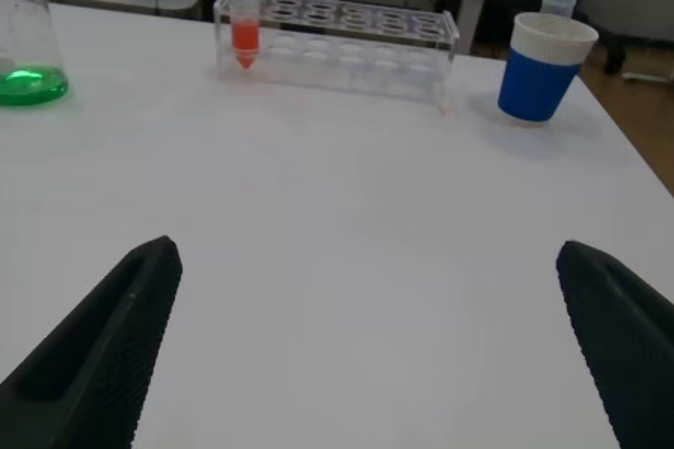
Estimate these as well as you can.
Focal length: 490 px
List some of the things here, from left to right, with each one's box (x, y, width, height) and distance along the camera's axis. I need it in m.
clear plastic tube rack: [214, 0, 244, 105]; 0.521 m
blue and white cup: [498, 12, 101, 110]; 0.445 m

